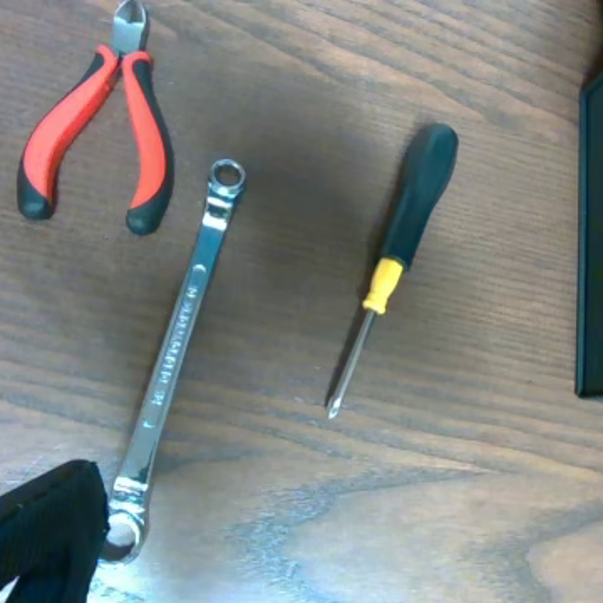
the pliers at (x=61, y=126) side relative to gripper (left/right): Left
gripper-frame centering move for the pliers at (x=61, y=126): 5.0 inches to the left, 1.6 inches up
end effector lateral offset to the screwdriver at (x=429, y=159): 1.1 inches to the right
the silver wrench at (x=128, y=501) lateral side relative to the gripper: Left
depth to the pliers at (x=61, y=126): 8.7 inches
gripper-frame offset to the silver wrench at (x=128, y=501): 3.6 inches to the left, 3.3 inches down, 3.1 inches forward
